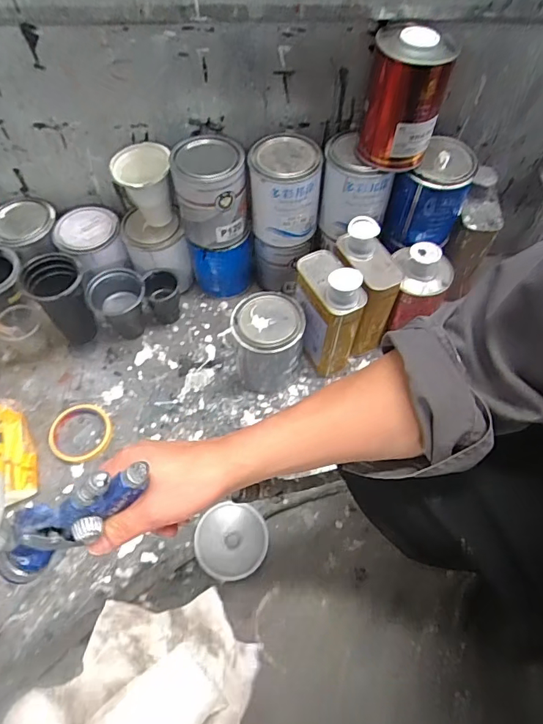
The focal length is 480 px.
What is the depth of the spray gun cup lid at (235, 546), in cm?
63.5
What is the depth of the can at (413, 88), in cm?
61.2
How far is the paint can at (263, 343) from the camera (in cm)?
74.6
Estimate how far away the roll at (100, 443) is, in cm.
73.1
